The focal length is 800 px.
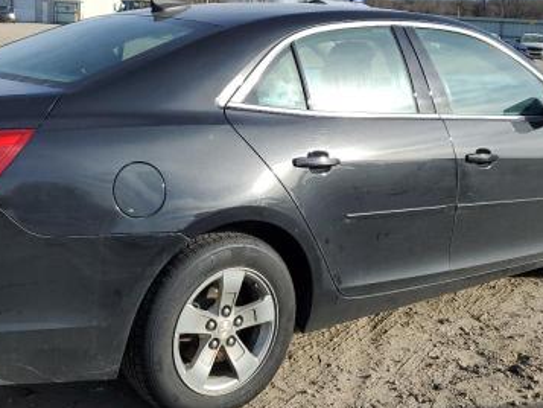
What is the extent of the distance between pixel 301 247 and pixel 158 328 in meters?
0.71

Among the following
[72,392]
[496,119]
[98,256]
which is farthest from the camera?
[496,119]

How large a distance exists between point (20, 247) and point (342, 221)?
1.37m

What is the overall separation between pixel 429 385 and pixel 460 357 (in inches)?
14.9

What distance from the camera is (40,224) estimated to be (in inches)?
107

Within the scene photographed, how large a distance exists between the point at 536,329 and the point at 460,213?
2.88ft

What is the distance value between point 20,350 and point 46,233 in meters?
0.43

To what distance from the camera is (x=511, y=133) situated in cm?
421

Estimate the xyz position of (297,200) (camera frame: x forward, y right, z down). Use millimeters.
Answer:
(3252, 104, -16)

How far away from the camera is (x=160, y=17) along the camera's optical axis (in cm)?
376

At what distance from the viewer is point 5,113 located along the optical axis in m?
2.73

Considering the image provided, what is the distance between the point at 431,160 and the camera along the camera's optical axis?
3760 millimetres

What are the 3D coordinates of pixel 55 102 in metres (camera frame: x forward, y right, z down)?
(2.83, -0.77, -0.36)

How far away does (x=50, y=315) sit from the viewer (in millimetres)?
2793

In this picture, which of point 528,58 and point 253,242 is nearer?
point 253,242

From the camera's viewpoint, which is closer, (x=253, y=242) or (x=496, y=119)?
(x=253, y=242)

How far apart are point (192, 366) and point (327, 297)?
0.69 meters

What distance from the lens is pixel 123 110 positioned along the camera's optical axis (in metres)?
2.92

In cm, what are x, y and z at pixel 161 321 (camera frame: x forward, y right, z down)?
(297, -40, 43)

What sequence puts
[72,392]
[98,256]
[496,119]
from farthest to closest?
[496,119], [72,392], [98,256]

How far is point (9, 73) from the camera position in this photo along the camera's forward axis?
11.1 ft

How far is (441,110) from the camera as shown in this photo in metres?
3.92

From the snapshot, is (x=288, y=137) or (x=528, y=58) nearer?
(x=288, y=137)
